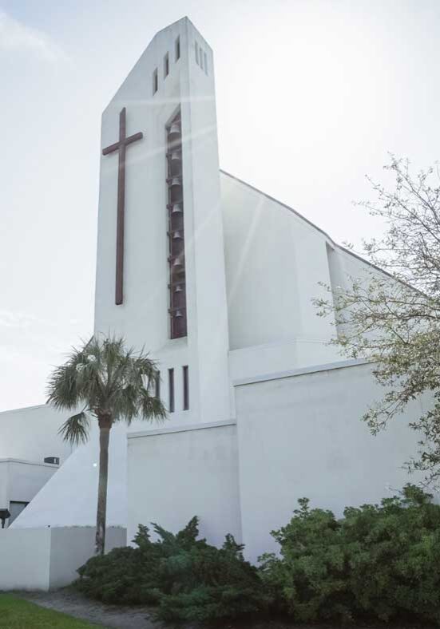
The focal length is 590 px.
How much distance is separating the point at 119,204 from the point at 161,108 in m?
5.89

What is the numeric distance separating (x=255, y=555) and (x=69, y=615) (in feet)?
12.9

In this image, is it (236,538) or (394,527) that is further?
(236,538)

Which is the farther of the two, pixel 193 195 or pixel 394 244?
pixel 193 195

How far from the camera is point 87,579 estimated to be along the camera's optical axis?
13.6 metres

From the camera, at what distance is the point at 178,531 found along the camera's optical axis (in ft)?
48.4

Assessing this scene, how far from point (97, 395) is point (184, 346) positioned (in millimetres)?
10574

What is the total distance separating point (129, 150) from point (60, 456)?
19714 millimetres

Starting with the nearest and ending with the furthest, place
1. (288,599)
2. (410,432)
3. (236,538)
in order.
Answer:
(288,599) → (410,432) → (236,538)

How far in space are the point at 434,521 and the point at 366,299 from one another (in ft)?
12.2

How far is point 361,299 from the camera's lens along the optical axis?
9.94 meters

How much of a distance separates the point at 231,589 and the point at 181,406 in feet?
54.8

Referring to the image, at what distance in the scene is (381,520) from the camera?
9.35 m

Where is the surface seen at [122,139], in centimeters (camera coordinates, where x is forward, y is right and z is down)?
(3284, -543, -978)

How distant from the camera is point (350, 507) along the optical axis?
36.5 feet

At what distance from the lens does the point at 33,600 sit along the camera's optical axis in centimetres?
1379

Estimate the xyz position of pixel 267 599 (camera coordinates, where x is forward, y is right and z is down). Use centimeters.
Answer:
(917, 75, 445)

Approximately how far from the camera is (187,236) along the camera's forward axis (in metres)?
28.2

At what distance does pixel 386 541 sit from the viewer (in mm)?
8961

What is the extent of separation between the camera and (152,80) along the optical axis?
109ft

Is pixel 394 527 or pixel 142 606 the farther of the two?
pixel 142 606

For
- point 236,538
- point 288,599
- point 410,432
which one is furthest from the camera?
point 236,538

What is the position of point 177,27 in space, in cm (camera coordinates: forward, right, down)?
(3262, -235, -1591)
